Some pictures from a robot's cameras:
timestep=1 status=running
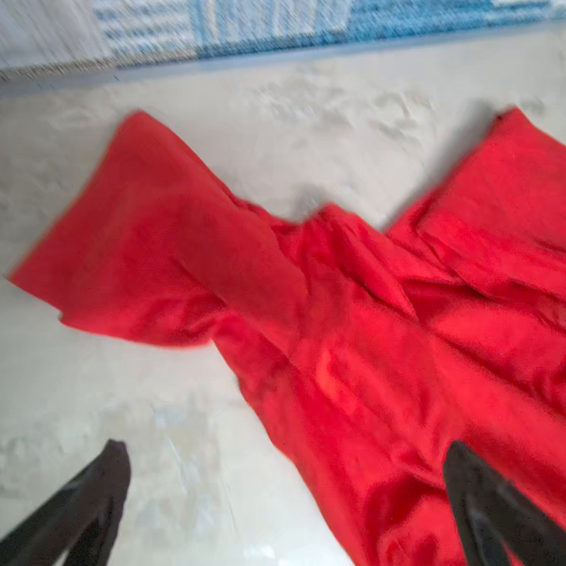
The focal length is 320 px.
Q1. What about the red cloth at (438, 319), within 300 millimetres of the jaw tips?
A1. Yes

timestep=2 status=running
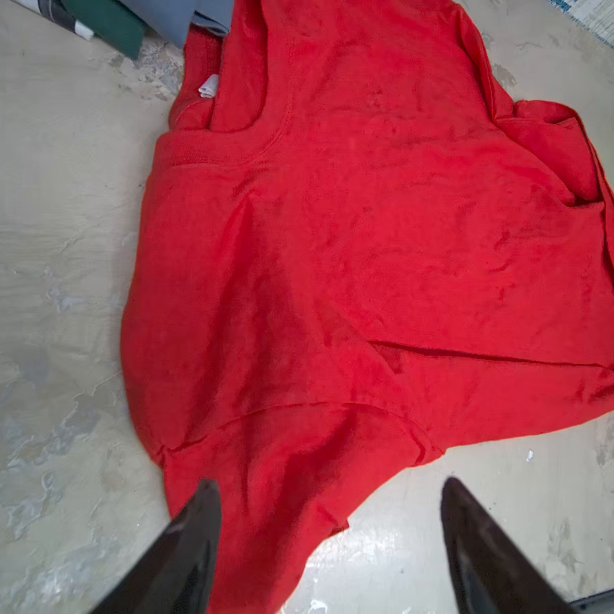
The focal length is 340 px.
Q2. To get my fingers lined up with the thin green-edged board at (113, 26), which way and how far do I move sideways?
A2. 133 millimetres left

